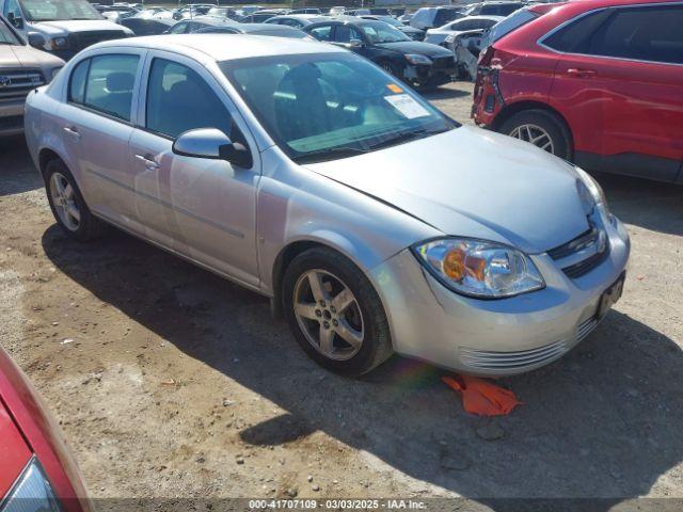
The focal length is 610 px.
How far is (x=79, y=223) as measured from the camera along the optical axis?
15.6 feet

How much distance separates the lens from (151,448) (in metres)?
2.71

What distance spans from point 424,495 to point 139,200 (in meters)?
2.59

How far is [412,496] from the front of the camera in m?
2.41

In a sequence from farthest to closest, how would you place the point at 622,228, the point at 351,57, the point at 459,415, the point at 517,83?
the point at 517,83 > the point at 351,57 > the point at 622,228 > the point at 459,415

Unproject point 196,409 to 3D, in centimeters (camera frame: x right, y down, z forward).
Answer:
(-70, 74, 295)

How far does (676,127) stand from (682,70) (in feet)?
1.50

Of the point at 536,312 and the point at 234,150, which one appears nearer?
the point at 536,312

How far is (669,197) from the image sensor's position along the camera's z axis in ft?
18.7

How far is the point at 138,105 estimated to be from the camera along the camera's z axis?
3.88 m

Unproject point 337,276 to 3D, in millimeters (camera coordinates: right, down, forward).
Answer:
(-18, 99, 2893)

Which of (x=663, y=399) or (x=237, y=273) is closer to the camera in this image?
(x=663, y=399)

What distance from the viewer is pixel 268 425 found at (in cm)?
281

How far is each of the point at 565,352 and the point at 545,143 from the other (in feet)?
11.6

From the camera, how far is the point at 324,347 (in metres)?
3.15

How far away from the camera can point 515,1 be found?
20.8m

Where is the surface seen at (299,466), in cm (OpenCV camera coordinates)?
(-18, 89, 257)

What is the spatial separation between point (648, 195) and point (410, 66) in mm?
7212

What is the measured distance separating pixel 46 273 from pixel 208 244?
5.34 ft

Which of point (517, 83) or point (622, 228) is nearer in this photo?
point (622, 228)

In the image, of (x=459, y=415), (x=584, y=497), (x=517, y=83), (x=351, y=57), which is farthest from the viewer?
(x=517, y=83)

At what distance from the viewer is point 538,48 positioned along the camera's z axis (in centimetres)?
573

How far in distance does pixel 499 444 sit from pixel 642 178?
163 inches
